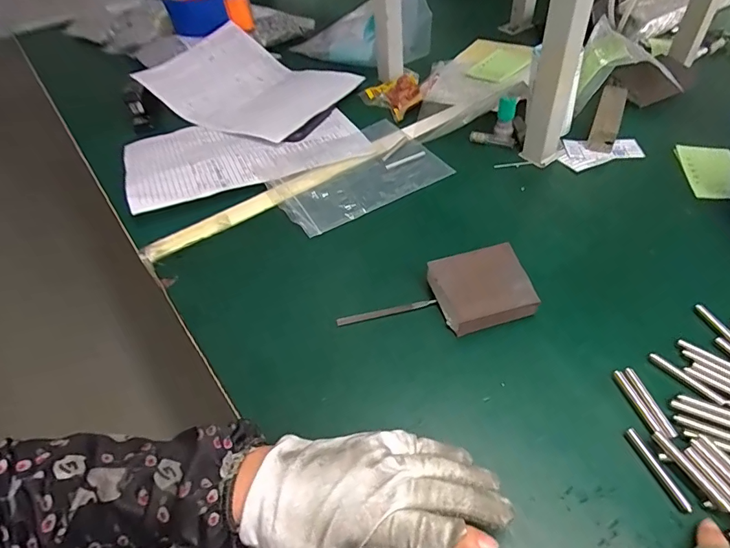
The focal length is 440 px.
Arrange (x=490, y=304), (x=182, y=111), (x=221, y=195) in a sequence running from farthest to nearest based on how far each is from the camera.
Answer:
(x=182, y=111)
(x=221, y=195)
(x=490, y=304)

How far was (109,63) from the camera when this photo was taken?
36.33 inches

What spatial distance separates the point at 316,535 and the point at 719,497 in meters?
0.26

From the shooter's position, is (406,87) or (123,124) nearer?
(406,87)

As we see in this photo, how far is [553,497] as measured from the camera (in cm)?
29.3

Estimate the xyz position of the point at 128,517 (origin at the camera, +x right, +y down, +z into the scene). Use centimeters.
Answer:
(-14.0, 14.5, 28.0)

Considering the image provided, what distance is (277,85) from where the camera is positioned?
746 mm

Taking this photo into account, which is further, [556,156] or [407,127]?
[407,127]

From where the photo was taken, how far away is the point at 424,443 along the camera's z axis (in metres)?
0.31

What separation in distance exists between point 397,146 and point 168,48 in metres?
0.49

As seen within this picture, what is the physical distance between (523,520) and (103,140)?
3.768 ft

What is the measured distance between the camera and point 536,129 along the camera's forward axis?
51.8cm

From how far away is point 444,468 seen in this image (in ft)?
0.92

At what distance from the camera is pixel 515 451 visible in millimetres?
318

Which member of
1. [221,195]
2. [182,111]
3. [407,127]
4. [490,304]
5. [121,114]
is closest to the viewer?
[490,304]

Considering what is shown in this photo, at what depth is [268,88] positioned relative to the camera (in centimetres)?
74.3

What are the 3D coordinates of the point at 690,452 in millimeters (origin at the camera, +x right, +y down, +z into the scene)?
(227, 124, 289)

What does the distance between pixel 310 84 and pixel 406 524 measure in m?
0.67

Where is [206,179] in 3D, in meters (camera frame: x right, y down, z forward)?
(-0.184, -0.112, 0.543)

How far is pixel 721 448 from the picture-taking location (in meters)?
0.29

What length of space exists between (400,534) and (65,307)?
6.550ft

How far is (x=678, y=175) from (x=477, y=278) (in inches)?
12.99

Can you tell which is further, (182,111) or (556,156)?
(182,111)
